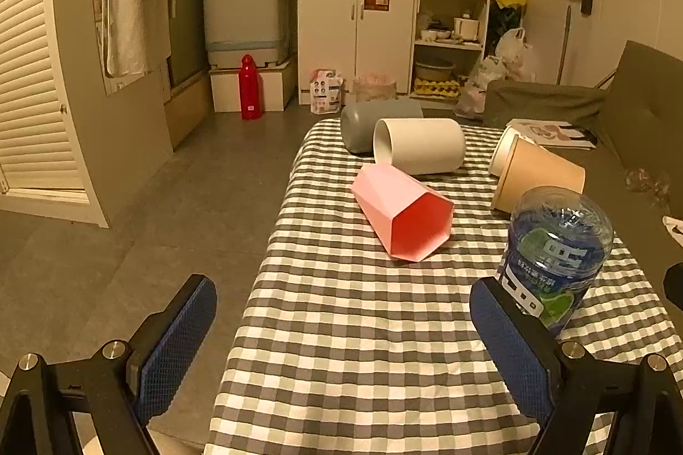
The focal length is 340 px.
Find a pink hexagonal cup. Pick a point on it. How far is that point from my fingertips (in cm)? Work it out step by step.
Where the fingertips would meet: at (341, 274), depth ≈ 13.1 cm
Pink hexagonal cup: at (408, 215), depth ≈ 26.0 cm
Forward = object depth − fingertip depth = 26.0 − 13.1 = 12.9 cm
Right of the fingertips ≈ 5.2 cm
Down from the fingertips ≈ -1.2 cm
Distance = √(forward² + right² + down²) = √(12.9² + 5.2² + (-1.2)²) = 14.0 cm
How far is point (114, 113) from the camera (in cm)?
104.9
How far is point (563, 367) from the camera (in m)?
0.061
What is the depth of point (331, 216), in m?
0.338
